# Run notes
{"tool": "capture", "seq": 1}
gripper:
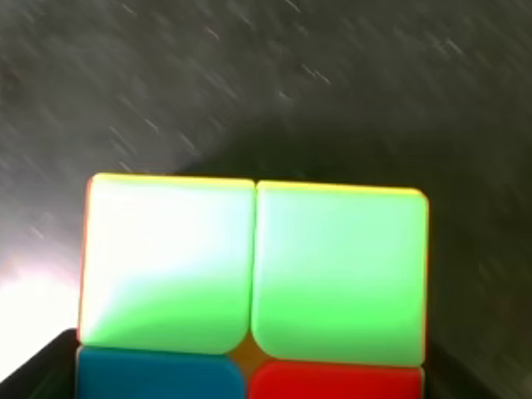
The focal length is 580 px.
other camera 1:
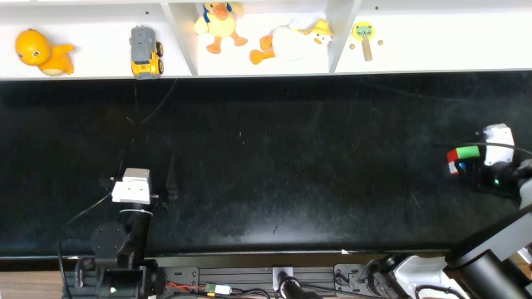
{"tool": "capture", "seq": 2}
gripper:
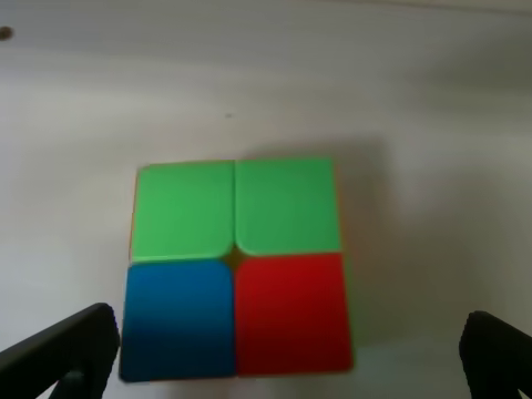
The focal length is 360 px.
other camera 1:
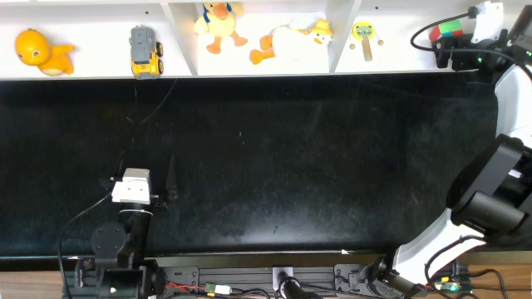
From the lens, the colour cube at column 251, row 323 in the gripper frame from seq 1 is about 8.6 cm away.
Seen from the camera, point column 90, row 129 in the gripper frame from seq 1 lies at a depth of 13.9 cm.
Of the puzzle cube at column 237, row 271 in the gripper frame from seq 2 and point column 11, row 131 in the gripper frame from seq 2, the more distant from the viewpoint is point column 11, row 131 in the gripper frame from seq 2.
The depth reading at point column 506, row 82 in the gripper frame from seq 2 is 17.2 cm.
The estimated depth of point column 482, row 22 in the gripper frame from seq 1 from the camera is 13.8 cm.
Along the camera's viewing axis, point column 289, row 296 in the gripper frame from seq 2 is 10.6 cm out.
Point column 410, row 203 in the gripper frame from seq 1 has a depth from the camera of 8.7 cm.
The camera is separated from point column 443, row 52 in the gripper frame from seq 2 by 18.0 cm.
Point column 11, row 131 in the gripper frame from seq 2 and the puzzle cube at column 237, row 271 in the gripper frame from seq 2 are 14.6 cm apart.
